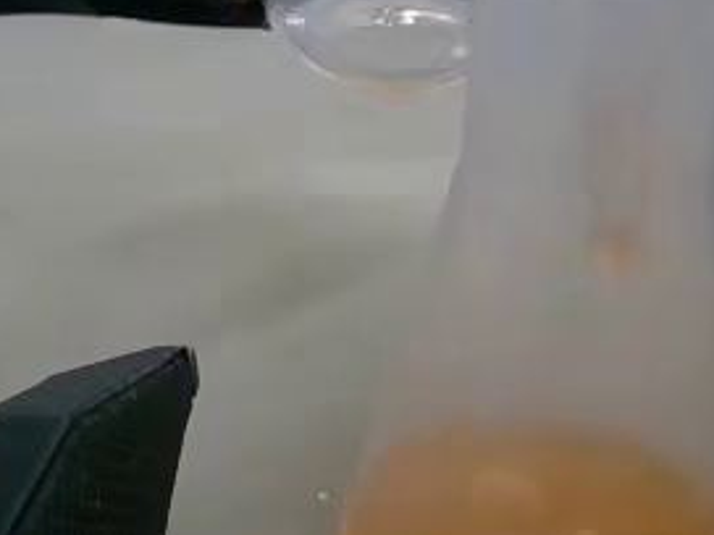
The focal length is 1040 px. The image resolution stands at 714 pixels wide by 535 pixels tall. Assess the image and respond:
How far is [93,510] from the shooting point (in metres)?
0.076

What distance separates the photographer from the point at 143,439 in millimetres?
89

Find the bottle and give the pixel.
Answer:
(565, 213)

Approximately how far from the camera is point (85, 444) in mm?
76

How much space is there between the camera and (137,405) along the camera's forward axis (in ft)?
0.290
